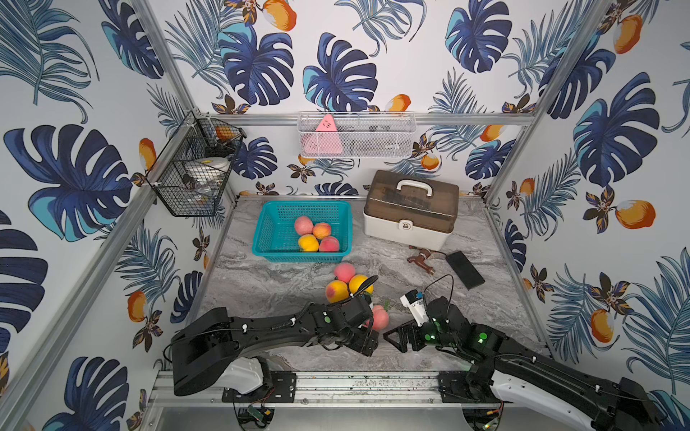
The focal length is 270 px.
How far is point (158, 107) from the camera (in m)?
0.791
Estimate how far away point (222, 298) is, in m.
0.937
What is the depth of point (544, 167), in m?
0.906
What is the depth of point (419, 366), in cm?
80.0
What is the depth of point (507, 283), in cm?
97.6
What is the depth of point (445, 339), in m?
0.650
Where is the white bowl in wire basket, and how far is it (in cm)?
(205, 169), 81.1 cm
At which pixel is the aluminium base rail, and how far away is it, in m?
(279, 389), 0.752 m
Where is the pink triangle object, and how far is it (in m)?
(326, 139), 0.909 m
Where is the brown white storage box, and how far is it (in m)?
(418, 210), 0.915 m
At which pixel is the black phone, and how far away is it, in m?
(469, 274), 0.982 m
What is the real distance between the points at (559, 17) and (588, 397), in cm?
93.0
